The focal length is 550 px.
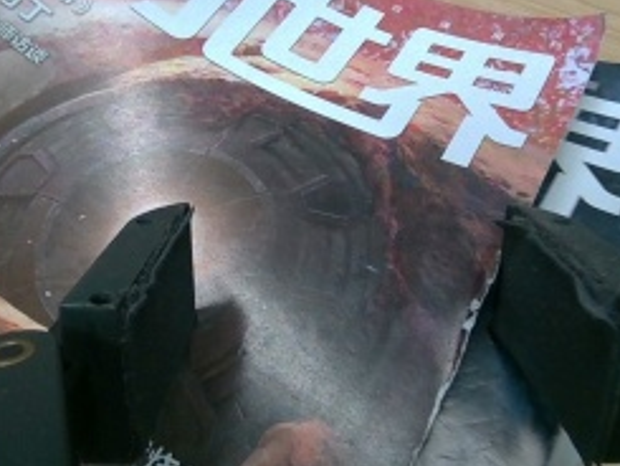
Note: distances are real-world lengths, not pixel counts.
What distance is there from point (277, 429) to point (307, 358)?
0.012m

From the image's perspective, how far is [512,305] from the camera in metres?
0.089

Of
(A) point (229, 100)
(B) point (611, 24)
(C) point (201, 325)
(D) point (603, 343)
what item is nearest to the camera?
(D) point (603, 343)

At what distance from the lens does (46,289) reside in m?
0.096

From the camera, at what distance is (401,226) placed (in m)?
0.097

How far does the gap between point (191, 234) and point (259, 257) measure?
13 millimetres

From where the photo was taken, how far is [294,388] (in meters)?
0.086

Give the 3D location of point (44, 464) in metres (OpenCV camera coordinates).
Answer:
(-0.023, 0.020, 0.048)

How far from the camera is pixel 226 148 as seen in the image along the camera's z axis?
0.112m

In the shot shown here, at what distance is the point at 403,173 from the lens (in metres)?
0.101

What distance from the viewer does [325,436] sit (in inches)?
3.25

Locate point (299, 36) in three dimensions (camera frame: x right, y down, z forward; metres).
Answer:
(-0.003, -0.052, 0.143)

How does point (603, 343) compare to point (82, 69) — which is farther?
point (82, 69)

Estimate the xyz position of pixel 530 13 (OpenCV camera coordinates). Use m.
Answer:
(0.079, -0.078, 0.194)

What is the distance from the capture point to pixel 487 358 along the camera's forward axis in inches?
3.51

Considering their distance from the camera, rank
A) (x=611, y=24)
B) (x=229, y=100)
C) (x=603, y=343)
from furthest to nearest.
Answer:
(x=611, y=24)
(x=229, y=100)
(x=603, y=343)

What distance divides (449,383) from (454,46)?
0.277ft

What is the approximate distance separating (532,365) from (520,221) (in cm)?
2.2

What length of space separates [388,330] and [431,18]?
8.7 cm

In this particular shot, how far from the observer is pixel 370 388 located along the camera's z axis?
0.282ft

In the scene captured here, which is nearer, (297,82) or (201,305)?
(201,305)

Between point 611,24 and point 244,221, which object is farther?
point 611,24

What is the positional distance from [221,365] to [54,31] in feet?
0.299
